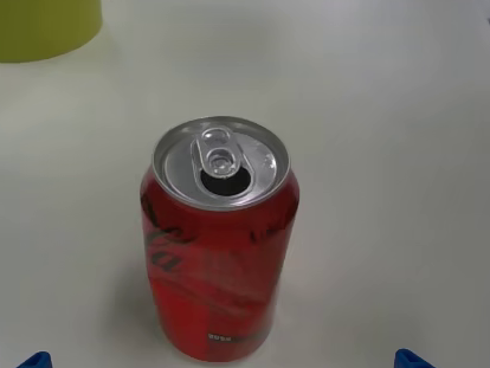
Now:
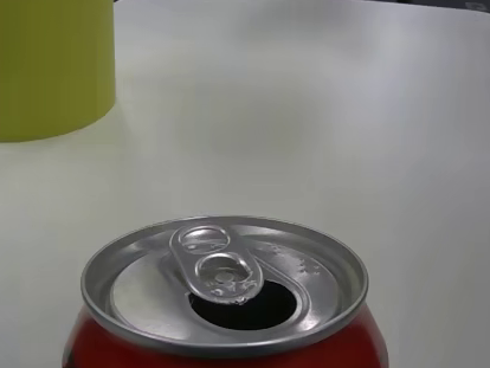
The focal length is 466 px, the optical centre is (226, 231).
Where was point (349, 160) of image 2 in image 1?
[300, 65]
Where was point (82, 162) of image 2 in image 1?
[86, 76]
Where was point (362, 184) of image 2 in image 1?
[309, 84]
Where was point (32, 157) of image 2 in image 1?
[44, 74]
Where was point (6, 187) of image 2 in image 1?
[30, 99]
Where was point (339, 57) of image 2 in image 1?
out of view
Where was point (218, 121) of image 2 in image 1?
[192, 36]
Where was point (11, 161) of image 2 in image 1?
[27, 78]
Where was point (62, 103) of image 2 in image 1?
[62, 26]
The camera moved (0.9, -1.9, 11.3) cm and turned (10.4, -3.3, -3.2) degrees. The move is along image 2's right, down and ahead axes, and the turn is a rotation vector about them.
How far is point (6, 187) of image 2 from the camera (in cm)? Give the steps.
Match in image 1: (30, 99)
Lens distortion: small
Corrected for the turn = (30, 99) rotated by (-10.4, 3.3, 3.2) degrees = (72, 179)
Shift in x = 72 − 6 = 66 px
Pixels from centre = 72 − 226 = -154 px
Depth = (focal length × move right − pixels from centre × move ahead) / shift = (466 × 0.9 − (-154) × 11.3) / 66 = (419.4 − (-1740.2)) / 66 = 2159.6 / 66 = 32.7 cm
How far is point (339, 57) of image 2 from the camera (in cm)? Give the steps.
Match in image 1: out of view, so can't triangulate
Depth by eye ≈ 57.7 cm
